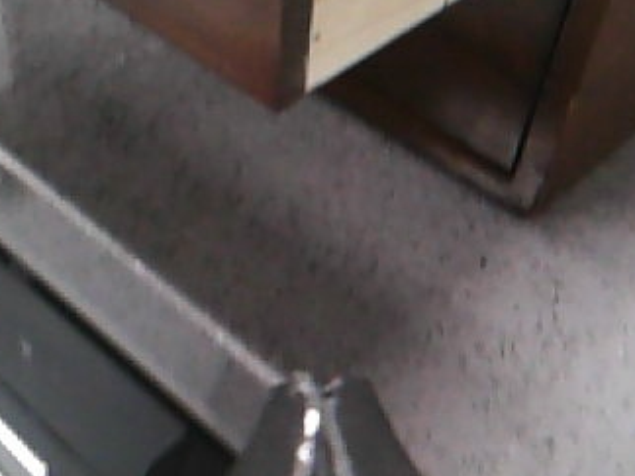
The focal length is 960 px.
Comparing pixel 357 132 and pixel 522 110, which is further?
pixel 357 132

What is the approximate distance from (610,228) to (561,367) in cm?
7.4

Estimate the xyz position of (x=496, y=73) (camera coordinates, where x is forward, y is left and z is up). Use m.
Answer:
(0.329, -0.062, 0.057)

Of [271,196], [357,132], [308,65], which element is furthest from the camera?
[357,132]

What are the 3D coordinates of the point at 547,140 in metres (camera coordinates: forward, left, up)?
(0.329, -0.079, 0.034)

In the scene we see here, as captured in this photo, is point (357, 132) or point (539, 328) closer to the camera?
point (539, 328)

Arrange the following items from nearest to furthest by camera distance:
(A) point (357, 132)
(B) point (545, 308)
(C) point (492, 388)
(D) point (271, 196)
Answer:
(C) point (492, 388) < (B) point (545, 308) < (D) point (271, 196) < (A) point (357, 132)

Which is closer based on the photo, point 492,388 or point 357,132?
point 492,388

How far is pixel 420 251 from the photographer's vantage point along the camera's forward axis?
33.9 centimetres

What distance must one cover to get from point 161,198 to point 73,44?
104 millimetres

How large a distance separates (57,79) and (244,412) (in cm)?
16.4

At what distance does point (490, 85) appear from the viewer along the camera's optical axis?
334mm

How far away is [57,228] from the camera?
0.346m

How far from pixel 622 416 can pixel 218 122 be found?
7.28 inches

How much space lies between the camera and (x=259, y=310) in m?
0.312

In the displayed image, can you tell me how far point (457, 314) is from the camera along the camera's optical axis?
0.320 metres

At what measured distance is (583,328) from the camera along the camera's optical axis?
0.321 m

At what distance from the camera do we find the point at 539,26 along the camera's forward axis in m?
0.308

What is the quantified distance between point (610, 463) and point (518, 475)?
29mm

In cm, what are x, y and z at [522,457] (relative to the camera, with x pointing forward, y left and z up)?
(28.2, -5.9, -6.3)

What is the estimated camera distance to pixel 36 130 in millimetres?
365

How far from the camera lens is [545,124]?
32.6cm

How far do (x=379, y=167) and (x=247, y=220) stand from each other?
0.059 meters
